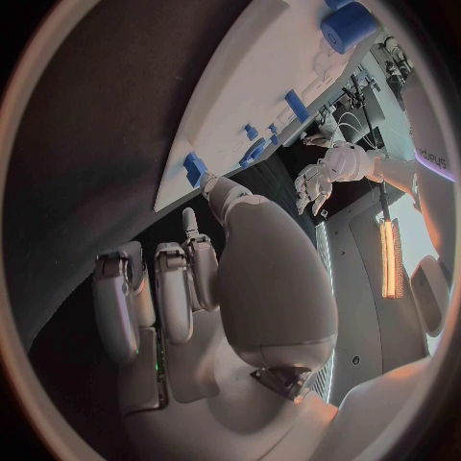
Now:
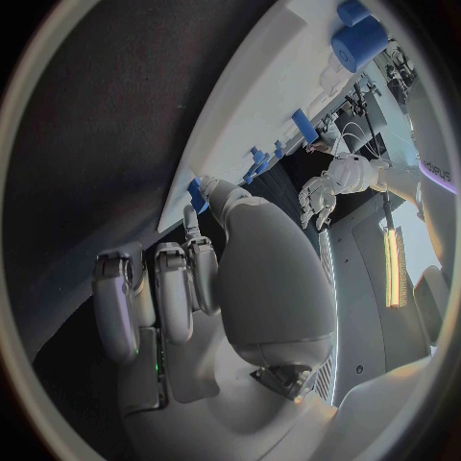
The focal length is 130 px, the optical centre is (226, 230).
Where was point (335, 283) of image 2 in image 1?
[332, 278]
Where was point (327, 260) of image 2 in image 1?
[324, 256]
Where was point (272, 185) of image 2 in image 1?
[269, 177]
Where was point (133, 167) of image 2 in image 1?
[132, 135]
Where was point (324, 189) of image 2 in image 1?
[320, 176]
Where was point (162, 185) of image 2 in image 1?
[159, 159]
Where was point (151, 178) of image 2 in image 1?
[148, 149]
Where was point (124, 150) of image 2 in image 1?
[125, 115]
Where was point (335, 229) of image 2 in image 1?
[332, 221]
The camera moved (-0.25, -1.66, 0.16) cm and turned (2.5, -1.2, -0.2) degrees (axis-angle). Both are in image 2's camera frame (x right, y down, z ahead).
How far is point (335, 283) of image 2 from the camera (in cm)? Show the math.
In image 1: (332, 278)
Lens distortion: too large to triangulate
Depth ≈ 155.2 cm
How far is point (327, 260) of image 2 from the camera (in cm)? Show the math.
In image 1: (324, 256)
Lens distortion: too large to triangulate
Depth ≈ 200.6 cm
